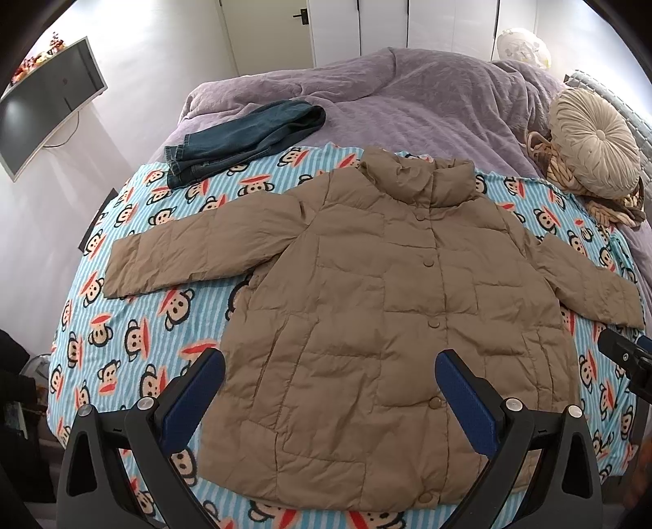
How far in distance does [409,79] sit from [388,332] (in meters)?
0.893

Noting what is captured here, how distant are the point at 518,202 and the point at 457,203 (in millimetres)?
218

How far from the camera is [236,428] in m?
0.251

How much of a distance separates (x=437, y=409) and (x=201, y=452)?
0.297 meters

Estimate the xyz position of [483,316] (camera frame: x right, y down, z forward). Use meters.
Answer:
(0.222, 0.057, 0.303)

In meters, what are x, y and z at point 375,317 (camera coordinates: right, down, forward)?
(0.062, 0.052, 0.311)

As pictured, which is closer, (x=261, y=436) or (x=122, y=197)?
(x=261, y=436)

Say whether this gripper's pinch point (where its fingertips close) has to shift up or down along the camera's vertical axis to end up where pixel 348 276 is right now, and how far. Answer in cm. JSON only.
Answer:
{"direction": "up", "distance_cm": 3.6}

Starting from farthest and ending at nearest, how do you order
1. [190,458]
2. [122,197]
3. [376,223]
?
[122,197] → [376,223] → [190,458]

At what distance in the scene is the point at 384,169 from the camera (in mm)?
422

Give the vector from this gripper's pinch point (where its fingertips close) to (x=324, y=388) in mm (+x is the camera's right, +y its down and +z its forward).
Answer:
(-3, 96, 140)

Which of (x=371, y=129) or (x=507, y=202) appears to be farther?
(x=371, y=129)

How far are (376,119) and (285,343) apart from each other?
670 mm

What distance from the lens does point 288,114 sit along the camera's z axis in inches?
22.37

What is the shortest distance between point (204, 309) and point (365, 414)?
11.07 inches

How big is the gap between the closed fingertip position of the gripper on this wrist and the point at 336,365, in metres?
0.168

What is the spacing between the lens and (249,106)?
693mm

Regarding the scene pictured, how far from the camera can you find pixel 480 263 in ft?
1.166

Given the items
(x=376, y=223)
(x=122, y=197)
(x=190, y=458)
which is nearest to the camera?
(x=190, y=458)

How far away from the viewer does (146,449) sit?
0.044m

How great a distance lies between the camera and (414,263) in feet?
1.189

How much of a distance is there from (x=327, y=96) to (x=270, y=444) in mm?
917

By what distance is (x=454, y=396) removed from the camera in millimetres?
86

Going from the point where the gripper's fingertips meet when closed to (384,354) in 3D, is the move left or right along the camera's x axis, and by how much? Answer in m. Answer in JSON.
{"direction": "right", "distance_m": 0.068}

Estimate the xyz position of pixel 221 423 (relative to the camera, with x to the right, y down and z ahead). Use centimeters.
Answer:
(-13.2, 18.4, 25.4)

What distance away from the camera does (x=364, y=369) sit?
0.910 ft
